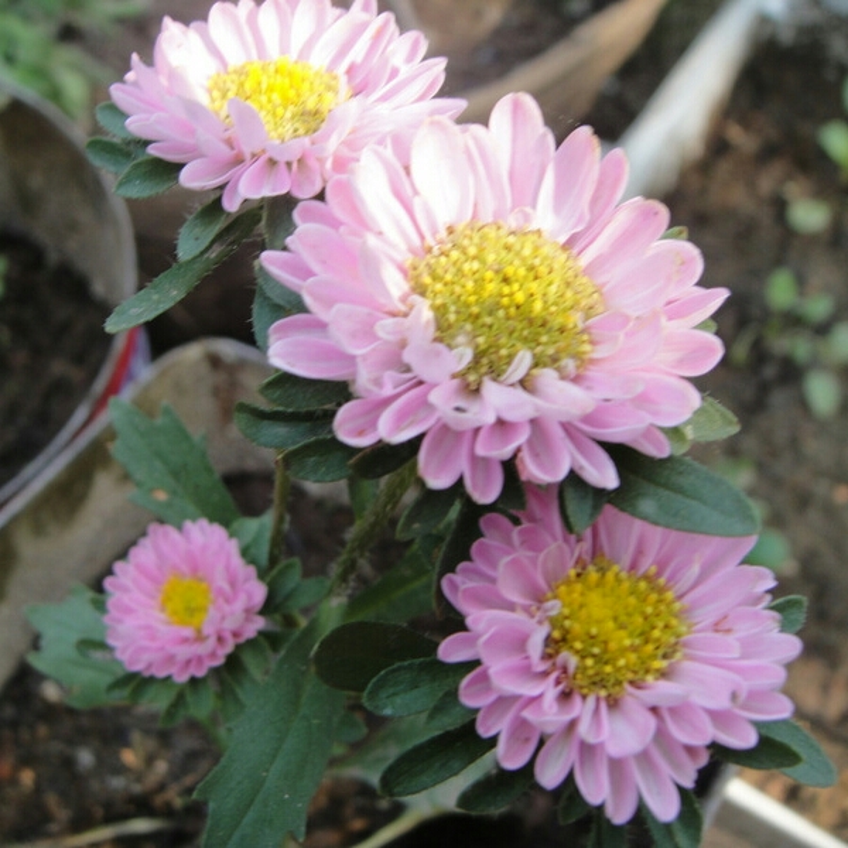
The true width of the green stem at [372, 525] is 0.3 centimetres.
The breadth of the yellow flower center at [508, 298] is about 2.5 centimetres.
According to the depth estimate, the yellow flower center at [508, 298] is 19.8 centimetres from the camera.
